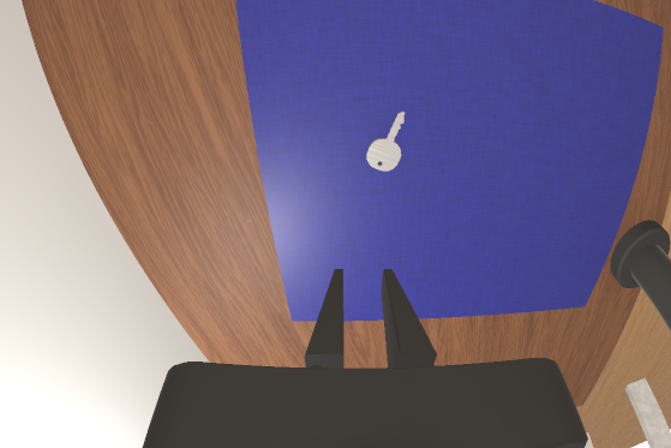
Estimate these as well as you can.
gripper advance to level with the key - 14.8 centimeters.
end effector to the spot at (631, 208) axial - 14.1 centimeters.
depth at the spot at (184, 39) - 21.4 centimeters.
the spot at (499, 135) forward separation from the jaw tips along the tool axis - 14.8 centimeters.
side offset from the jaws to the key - Right 2.6 centimeters.
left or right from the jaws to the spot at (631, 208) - Right.
